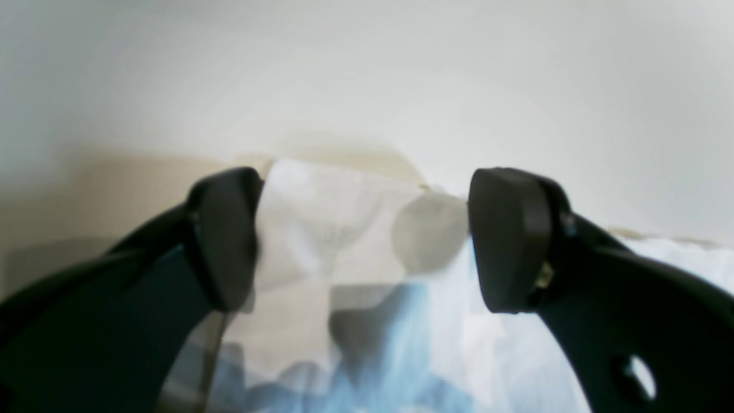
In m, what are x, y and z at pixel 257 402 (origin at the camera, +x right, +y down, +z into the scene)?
(-0.034, 0.060, 0.106)

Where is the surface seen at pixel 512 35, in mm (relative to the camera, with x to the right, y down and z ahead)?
(56, -66, 131)

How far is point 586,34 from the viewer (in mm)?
135

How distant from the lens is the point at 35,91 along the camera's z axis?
0.354 ft

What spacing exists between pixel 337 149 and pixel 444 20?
0.212 feet

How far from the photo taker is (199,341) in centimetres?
10.7

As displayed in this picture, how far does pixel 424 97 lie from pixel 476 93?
0.067 feet

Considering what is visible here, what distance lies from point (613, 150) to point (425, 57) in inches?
3.27

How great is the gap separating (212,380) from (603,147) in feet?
0.532

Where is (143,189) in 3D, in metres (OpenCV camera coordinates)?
(-0.071, -0.006, 0.109)

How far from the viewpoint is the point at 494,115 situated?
127 mm

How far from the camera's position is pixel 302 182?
114 mm

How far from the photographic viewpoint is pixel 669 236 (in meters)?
0.133

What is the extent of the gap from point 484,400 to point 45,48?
0.186 meters

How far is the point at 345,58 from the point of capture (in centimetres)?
12.2

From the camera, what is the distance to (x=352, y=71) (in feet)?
0.398

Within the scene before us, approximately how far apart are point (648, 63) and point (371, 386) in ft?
0.551

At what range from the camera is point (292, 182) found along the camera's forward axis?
11.4 cm
